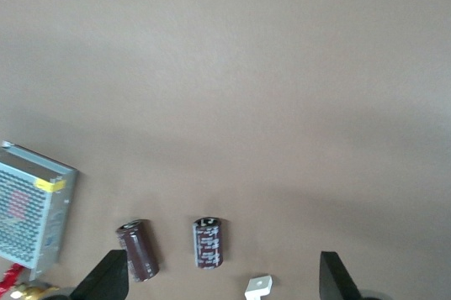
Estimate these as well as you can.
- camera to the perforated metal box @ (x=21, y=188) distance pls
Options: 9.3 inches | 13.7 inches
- 13.7 inches
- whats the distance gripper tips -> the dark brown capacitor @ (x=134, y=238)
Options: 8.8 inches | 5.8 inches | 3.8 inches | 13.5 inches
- 8.8 inches
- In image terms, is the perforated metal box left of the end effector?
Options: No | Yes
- Yes
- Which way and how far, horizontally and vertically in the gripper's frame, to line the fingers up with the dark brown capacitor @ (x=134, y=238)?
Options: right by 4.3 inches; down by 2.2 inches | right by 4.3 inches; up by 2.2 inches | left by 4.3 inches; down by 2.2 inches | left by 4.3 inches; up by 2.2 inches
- left by 4.3 inches; down by 2.2 inches
